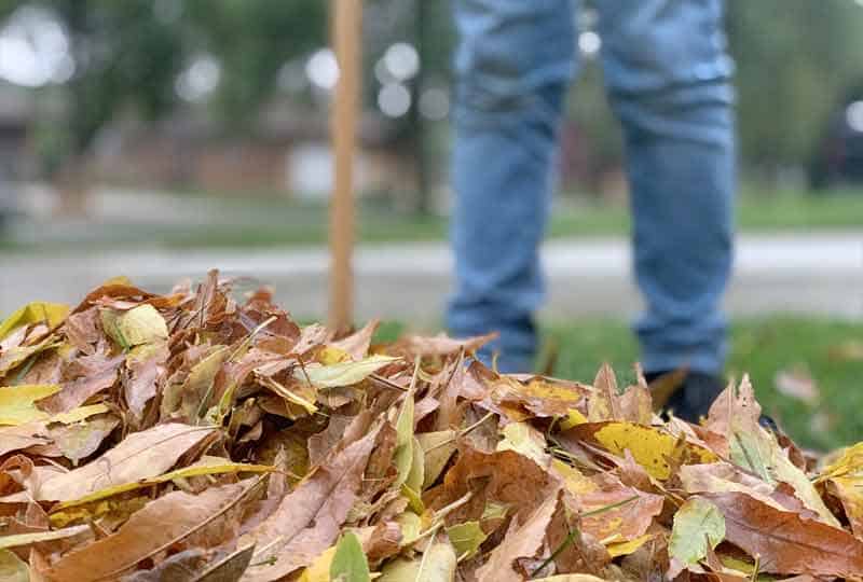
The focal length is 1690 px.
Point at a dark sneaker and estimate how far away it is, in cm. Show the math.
Position in the image: (690, 395)
Edges: (644, 378), (778, 427)
Apparent size = sqrt((778 - 644)^2 + (427 - 378)^2) = 143 px
Physical size: about 21.9 cm
Distance = focal length * physical size / apparent size = 1690 * 21.9 / 143 = 258.8 cm
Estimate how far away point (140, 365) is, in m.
1.91
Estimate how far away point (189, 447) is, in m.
1.79
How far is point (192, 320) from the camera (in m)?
2.02
